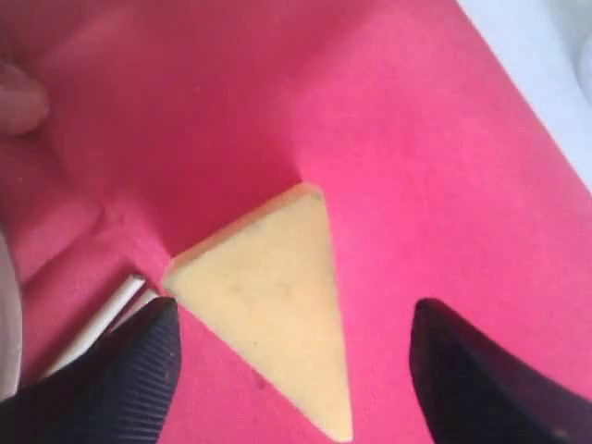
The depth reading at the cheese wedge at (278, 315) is 124 mm.
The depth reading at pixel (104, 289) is 148 mm.
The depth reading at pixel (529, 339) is 162 mm.
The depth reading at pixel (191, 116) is 147 mm.
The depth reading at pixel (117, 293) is 148 mm.
